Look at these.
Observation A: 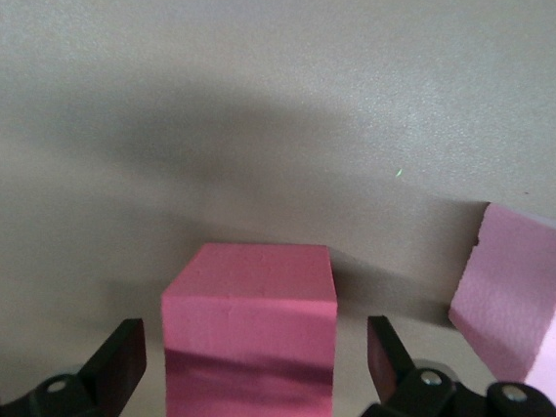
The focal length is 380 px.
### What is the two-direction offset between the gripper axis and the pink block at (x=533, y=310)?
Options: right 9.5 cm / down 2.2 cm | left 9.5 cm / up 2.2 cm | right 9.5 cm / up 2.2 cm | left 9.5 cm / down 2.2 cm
right 9.5 cm / up 2.2 cm

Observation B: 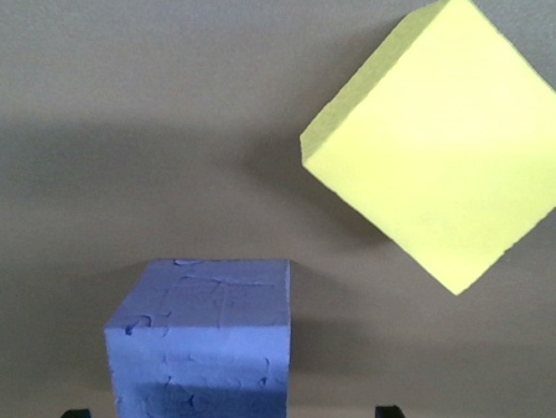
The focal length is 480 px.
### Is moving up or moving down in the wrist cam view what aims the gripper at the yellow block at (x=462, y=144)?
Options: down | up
up

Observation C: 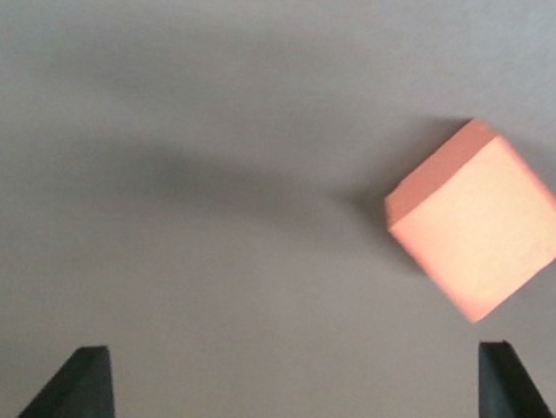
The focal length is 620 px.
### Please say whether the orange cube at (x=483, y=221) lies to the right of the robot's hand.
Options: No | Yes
Yes

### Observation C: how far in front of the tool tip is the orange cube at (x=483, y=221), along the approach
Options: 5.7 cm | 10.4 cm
10.4 cm

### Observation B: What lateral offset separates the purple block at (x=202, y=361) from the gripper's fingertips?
Left 1.0 cm

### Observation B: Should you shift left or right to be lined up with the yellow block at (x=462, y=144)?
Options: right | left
right

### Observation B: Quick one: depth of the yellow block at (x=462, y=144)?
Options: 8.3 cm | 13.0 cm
13.0 cm

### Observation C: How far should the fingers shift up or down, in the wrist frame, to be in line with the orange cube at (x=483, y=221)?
Up 0.6 cm

